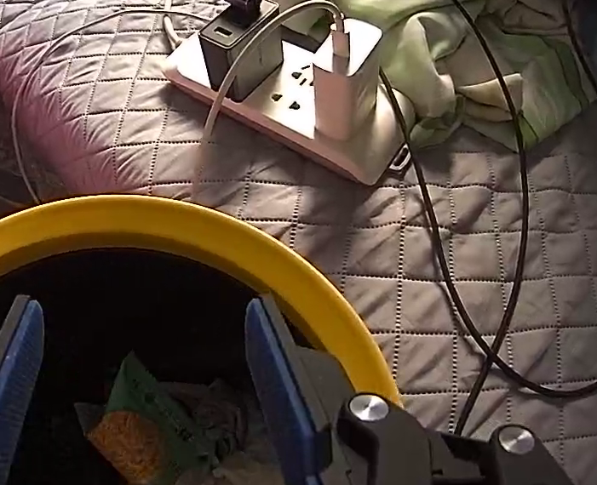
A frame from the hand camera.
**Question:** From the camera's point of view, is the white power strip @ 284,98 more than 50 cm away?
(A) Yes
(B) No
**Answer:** (B)

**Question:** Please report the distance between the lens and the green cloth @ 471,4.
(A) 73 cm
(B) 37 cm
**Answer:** (B)

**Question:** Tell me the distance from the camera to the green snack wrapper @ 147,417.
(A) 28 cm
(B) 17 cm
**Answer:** (A)

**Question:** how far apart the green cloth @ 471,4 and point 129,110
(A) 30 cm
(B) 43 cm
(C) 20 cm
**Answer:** (A)

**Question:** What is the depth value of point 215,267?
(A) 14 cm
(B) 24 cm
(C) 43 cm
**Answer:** (B)

